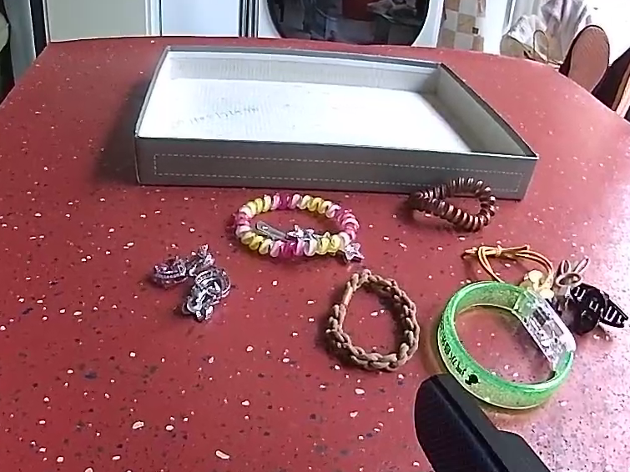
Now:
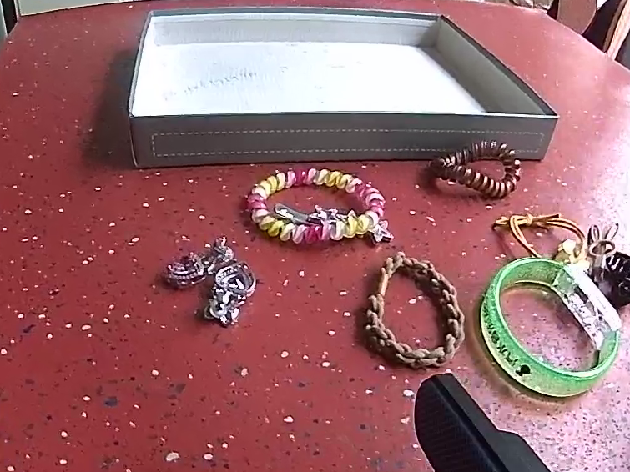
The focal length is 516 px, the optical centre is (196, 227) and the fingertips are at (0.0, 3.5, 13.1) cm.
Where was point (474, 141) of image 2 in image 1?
[453, 177]
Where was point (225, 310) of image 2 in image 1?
[200, 306]
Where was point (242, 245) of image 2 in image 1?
[224, 256]
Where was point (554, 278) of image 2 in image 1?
[515, 303]
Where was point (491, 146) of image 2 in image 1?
[469, 182]
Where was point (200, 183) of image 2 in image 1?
[194, 201]
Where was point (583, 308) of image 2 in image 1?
[541, 332]
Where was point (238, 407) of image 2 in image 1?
[202, 389]
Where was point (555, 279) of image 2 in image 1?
[515, 304]
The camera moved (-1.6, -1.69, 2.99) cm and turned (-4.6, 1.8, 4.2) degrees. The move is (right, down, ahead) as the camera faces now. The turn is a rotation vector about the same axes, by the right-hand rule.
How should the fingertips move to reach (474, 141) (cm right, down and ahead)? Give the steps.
Same point in image 1: (453, 177)
Lens distortion: too large to triangulate
Depth ≈ 29.6 cm
Right of the camera ≈ 18.0 cm
Down from the camera ≈ -5.6 cm
From the fingertips = (right, down, depth) − fingertips = (18.0, -5.6, 29.6) − (0.0, 3.5, 13.1) = (18.0, -9.1, 16.5) cm
If I closed now, would that point be between the fingertips? no
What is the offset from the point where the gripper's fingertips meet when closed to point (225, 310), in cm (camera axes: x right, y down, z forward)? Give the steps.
Same point in image 1: (200, 306)
Lens distortion: small
With the camera's turn undone = (200, 306) rotated by (4.6, -1.8, -4.2) degrees = (188, 264)
Shift in y = 264 − 310 = -46 px
Pixels from centre = 264 − 227 = 37 px
Depth = (focal length × move down − pixels from centre × move ahead) ÷ shift = (516 × (-1.69) − 37 × 2.99) ÷ (-46) = (-872.04 − 110.63) ÷ (-46) = -982.67 ÷ (-46) = 21.4 cm
Right of the camera = (x − centre x) × depth ÷ focal length = (225 − 196) × 21.4 ÷ 516 = 1.2 cm
Down from the camera = (y − centre y) × depth ÷ focal length = (310 − 227) × 21.4 ÷ 516 = 3.4 cm
From the fingertips = (right, down, depth) − fingertips = (1.2, 3.4, 21.4) − (0.0, 3.5, 13.1) = (1.2, -0.1, 8.3) cm
If I closed now, would that point be between the fingertips? no
